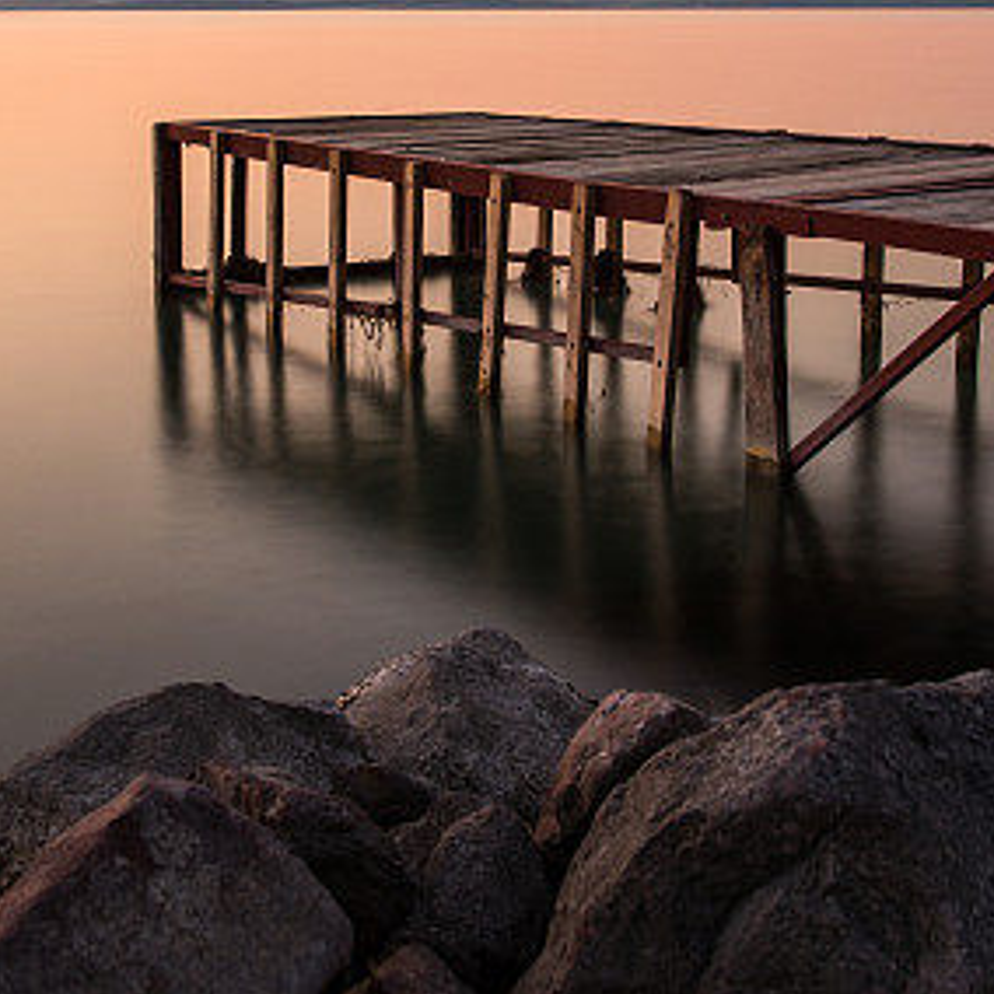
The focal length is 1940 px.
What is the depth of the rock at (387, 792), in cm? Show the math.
Endpoints: (343, 774), (429, 811)
True size ~ 27.2 cm
Size in the image = sqrt((429 - 343)**2 + (811 - 774)**2) = 94 px
Distance = focal length * true size / size in the image = 1940 * 27.2 / 94 = 561.4 cm
